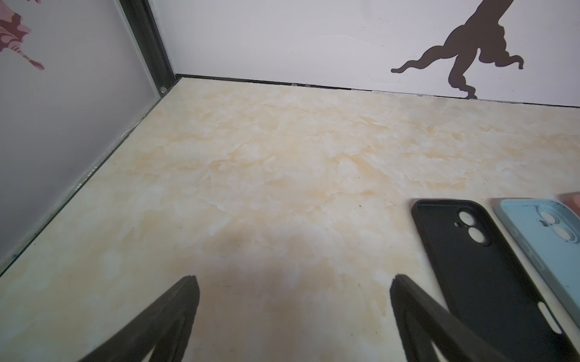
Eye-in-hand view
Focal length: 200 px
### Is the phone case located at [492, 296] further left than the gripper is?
Nope

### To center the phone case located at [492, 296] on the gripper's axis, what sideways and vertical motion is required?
Right 16.1 cm / down 6.8 cm.

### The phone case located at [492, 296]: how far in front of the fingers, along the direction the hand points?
4.0 cm.

